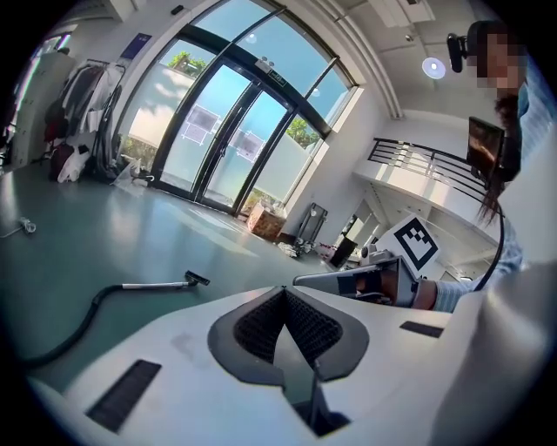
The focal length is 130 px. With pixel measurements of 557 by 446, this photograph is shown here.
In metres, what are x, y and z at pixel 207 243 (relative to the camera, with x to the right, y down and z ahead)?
(-0.846, 0.237, 1.405)

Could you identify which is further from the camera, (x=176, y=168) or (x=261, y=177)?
(x=261, y=177)

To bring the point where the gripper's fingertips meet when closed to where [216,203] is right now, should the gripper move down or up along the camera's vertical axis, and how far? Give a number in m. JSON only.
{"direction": "up", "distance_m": 0.421}

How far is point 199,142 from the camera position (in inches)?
66.45

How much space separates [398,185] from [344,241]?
241.3cm

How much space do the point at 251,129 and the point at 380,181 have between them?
2915 mm

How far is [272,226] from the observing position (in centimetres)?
252.8

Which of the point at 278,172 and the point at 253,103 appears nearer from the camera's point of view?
the point at 253,103

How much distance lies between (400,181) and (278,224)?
275.8 cm

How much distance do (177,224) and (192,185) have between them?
90.8cm

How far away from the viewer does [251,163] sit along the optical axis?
2.242 metres

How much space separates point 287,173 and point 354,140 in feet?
6.163

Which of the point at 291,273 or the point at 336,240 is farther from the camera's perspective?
the point at 336,240

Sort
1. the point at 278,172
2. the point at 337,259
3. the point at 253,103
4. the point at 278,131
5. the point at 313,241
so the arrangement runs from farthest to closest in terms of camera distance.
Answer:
the point at 337,259 → the point at 313,241 → the point at 278,172 → the point at 278,131 → the point at 253,103

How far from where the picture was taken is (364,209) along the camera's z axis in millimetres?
4614

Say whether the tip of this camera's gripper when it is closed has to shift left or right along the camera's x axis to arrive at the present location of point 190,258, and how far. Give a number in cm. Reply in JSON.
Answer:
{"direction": "left", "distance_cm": 85.0}

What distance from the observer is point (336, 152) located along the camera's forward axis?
2570 mm

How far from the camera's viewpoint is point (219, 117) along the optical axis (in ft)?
5.324

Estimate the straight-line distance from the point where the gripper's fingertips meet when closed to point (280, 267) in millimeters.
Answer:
1817

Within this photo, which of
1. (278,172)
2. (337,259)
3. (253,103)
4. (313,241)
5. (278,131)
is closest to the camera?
(253,103)

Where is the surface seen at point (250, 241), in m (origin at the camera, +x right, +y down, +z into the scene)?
(-0.478, 0.295, 2.037)

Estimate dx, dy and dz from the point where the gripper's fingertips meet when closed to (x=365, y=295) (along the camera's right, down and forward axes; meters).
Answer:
(0.088, 0.028, 0.011)

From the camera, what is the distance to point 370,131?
2.666 m

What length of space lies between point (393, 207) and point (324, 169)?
130.72 inches

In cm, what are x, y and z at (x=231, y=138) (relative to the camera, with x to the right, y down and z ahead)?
(-81.1, -138.4, 187.1)

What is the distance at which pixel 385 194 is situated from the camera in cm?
338.3

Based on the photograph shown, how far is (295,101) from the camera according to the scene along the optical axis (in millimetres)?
1895
